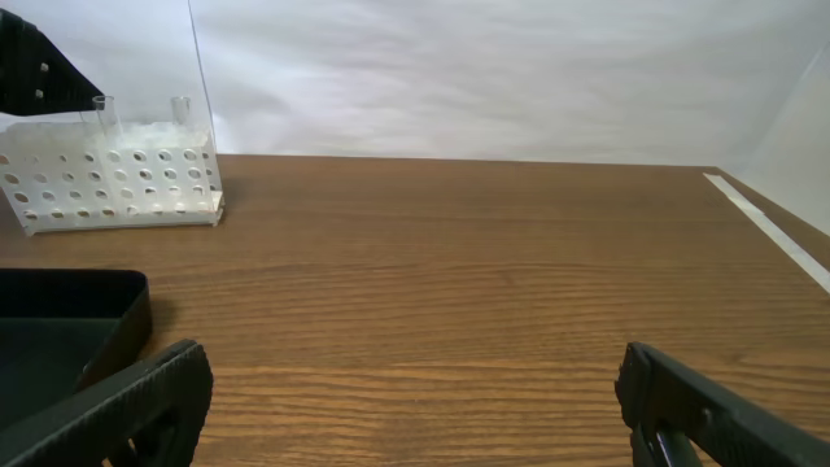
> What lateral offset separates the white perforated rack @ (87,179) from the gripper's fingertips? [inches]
13.0 left
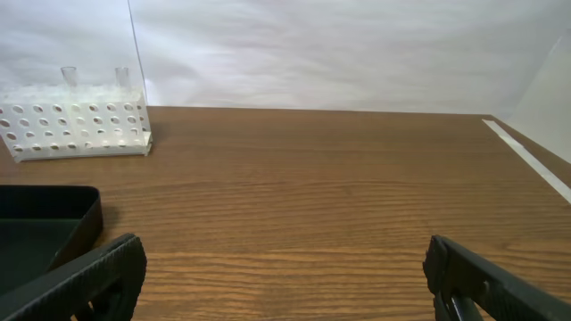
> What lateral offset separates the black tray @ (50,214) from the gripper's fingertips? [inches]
10.7 left
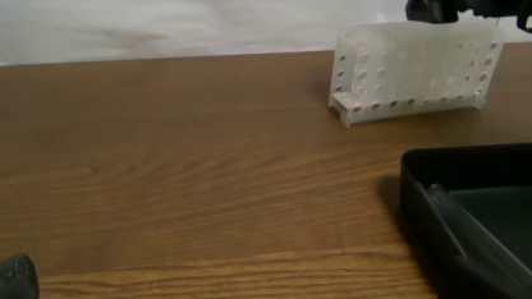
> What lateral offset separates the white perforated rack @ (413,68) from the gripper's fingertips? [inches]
7.0 right
